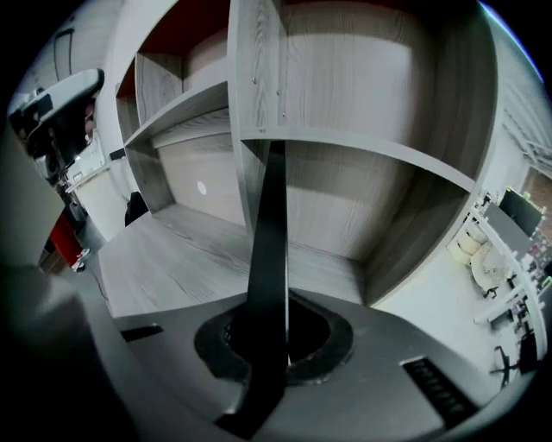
**Question:** what is distance of the point at x=318, y=126 to the camera
Answer in millimeters. Answer in a sentence.
**Answer:** That's 201 mm.

**Question:** In this photo, does the point at x=286, y=105 lie less than 120 mm from the point the shot was taken from?
**Answer:** Nope

**Question:** For this image, determine the depth of the point at x=185, y=238. Answer in millimeters. Answer in a sentence.
**Answer:** It's roughly 411 mm from the lens.

**Question:** Do you think the point at x=200, y=117 or the point at x=393, y=251 is closer to the camera? Tell me briefly.
**Answer:** The point at x=393, y=251, I think.

**Question:** Compared with the point at x=203, y=219, is the point at x=380, y=281 closer to the camera?
**Answer:** Yep

**Question:** Distance between the point at x=203, y=219 and the point at x=393, y=251 please
Answer in millimeters. Tell me briefly.
**Answer:** Best guess: 630 mm.

